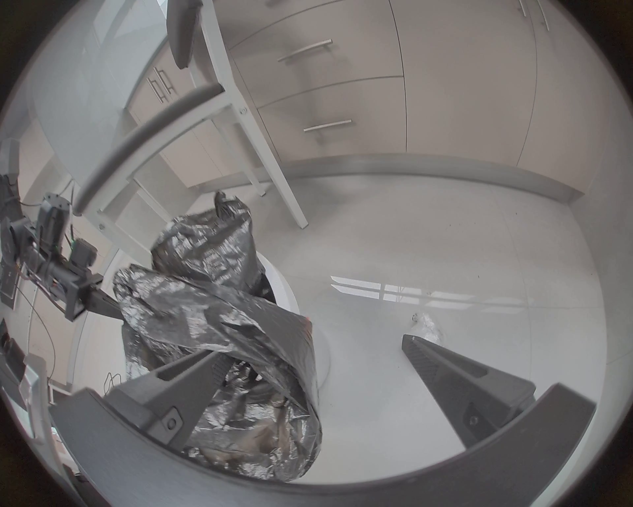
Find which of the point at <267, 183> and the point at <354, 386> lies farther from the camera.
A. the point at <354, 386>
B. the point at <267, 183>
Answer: B
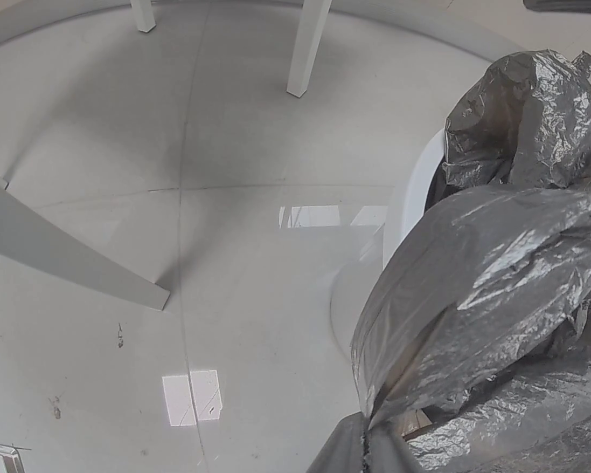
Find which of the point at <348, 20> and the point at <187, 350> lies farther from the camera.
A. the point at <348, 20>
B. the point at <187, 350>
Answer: A
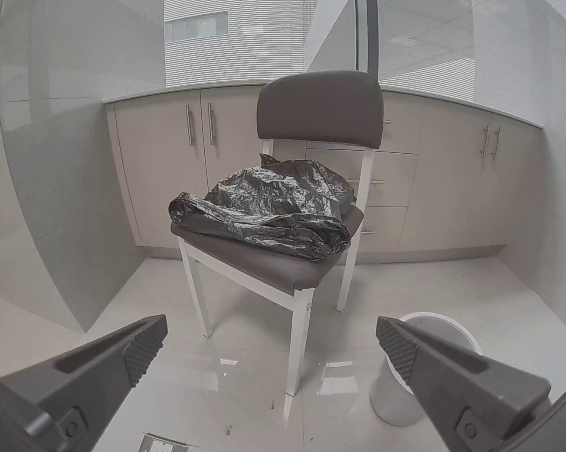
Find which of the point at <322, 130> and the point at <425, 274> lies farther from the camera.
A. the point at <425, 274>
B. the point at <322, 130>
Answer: A
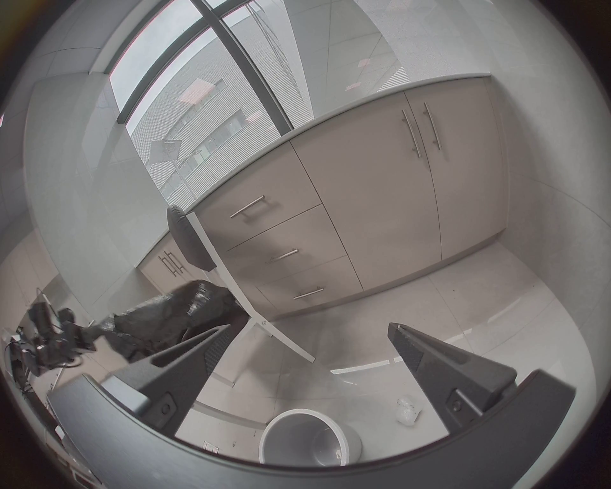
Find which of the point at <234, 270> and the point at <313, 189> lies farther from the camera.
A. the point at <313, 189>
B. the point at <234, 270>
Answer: B
